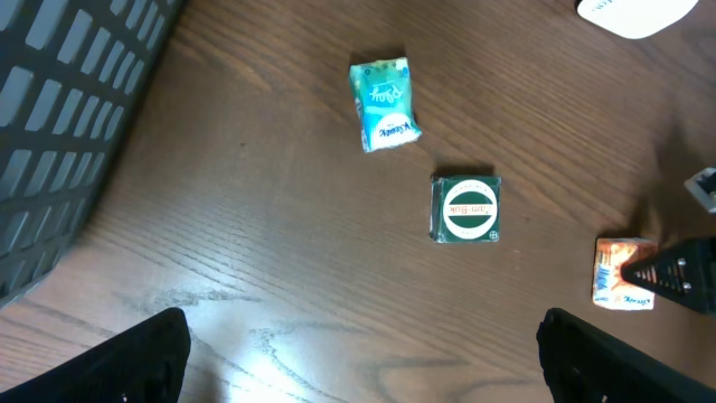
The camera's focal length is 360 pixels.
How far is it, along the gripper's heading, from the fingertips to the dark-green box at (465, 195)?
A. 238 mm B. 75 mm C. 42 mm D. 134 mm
A
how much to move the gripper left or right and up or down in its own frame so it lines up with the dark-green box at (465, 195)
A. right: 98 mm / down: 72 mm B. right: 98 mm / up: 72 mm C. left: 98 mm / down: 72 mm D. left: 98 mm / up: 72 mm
A
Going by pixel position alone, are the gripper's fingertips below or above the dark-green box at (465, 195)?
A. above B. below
B
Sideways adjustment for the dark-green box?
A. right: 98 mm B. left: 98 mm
A
